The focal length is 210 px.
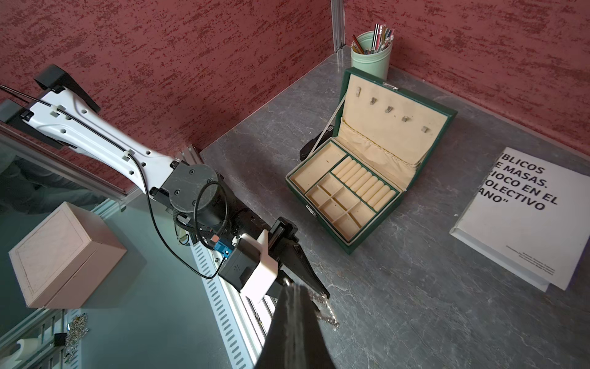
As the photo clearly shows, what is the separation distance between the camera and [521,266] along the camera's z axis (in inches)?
14.03

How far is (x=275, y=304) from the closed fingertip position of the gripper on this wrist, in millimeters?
427

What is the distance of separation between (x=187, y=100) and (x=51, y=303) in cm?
61.3

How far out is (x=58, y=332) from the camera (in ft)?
1.81

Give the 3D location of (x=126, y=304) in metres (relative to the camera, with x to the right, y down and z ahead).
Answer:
(-0.432, 0.305, 0.543)

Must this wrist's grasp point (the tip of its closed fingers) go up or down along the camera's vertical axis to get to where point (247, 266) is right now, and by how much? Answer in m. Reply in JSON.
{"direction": "down", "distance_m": 0.026}

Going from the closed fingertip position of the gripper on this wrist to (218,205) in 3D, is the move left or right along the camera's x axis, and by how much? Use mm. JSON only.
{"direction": "left", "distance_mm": 90}

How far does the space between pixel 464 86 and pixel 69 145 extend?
0.92 meters

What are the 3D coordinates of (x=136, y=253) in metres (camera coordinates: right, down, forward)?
(-0.458, 0.203, 0.611)

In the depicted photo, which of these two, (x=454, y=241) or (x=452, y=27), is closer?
(x=454, y=241)

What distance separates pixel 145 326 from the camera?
0.51 meters

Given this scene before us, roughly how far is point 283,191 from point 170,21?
1.696 feet

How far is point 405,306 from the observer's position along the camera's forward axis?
40.3 centimetres

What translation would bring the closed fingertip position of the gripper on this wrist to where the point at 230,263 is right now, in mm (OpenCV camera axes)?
(-60, 25, 106)

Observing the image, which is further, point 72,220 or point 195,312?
point 72,220

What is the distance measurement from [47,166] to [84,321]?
0.40m

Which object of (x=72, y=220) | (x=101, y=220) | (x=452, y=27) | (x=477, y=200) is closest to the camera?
(x=477, y=200)

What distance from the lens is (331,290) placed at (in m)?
0.45

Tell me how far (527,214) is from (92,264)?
3.290 ft

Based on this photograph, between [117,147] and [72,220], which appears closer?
[117,147]

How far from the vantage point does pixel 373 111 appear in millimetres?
460

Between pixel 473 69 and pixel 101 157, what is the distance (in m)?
0.83

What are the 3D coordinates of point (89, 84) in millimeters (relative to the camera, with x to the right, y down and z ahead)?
(-514, -229, 526)

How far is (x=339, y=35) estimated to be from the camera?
2.772 ft

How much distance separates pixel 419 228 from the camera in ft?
1.51

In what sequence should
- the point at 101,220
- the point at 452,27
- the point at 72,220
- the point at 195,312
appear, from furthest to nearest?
the point at 101,220 > the point at 72,220 > the point at 452,27 > the point at 195,312

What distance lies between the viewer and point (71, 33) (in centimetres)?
46.2
